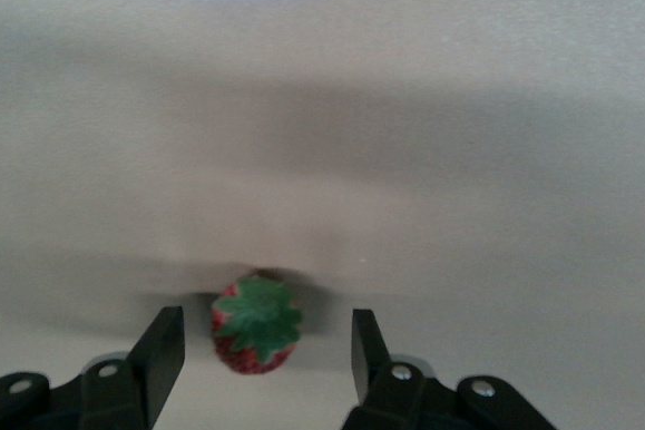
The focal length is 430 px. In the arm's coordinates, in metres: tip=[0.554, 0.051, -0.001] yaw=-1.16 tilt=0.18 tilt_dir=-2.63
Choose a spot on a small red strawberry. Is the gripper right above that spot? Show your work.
Small red strawberry: pixel (255, 315)
Going straight down, the gripper lands at: (270, 329)
Error right in the picture ≈ -0.004 m
Error up in the picture ≈ 0.016 m
Picture right, in the arm's axes = (cos(yaw), sin(yaw)) = (cos(-1.16), sin(-1.16)) = (0.399, -0.917)
Picture up, in the arm's axes = (-sin(yaw), cos(yaw)) = (0.917, 0.399)
Move = error right × picture right + error up × picture up = -0.004 × (0.399, -0.917) + 0.016 × (0.917, 0.399) = (0.013, 0.010) m
Target = tip + move = (0.554, 0.051) + (0.013, 0.010) = (0.567, 0.061) m
Length of the move = √(0.013² + 0.010²) = 0.016 m
Lined up (within 0.02 m)? 0.016 < 0.02, so yes
